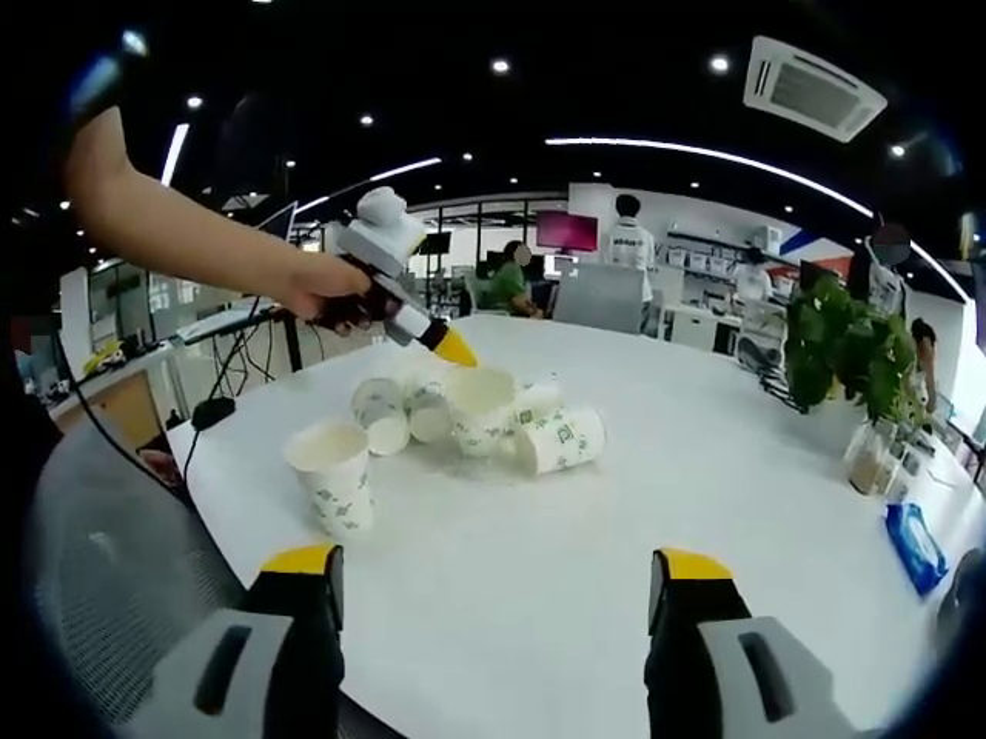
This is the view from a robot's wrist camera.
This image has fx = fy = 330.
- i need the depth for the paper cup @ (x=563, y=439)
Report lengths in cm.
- Approx. 32.0 centimeters.
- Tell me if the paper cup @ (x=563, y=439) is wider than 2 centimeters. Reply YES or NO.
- YES.
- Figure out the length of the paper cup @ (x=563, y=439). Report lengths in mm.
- Approx. 95 millimeters.
